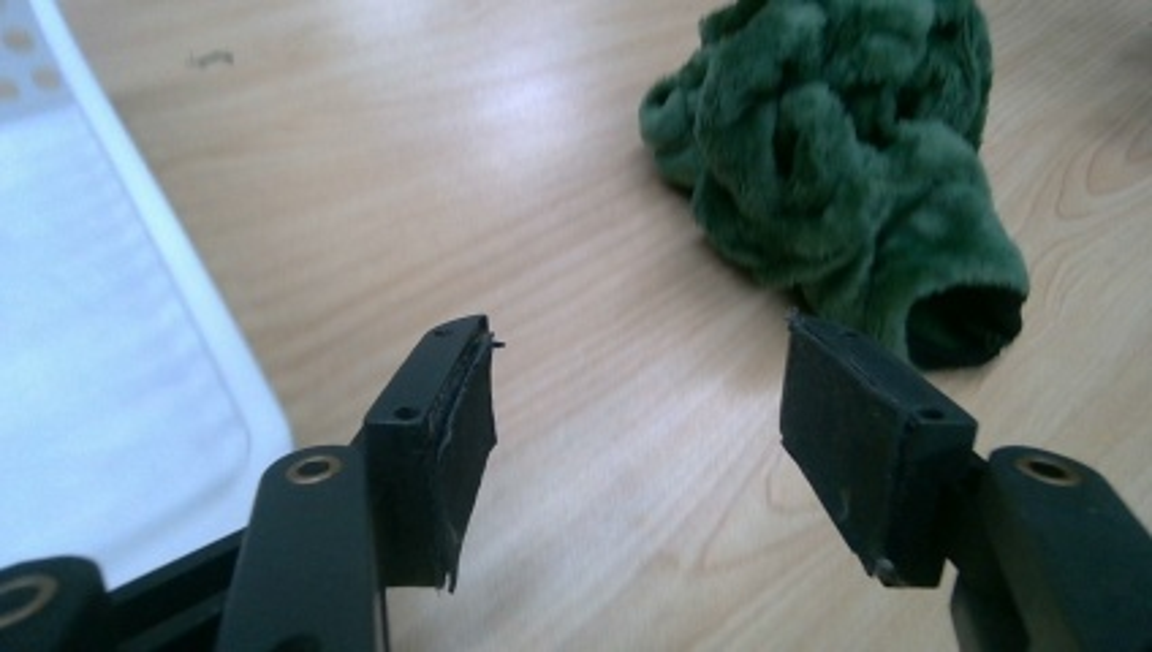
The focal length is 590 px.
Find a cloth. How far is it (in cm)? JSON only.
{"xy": [840, 150], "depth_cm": 16.0}
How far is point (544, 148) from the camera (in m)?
0.25
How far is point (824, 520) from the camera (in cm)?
16.3
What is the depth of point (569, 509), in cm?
16.0
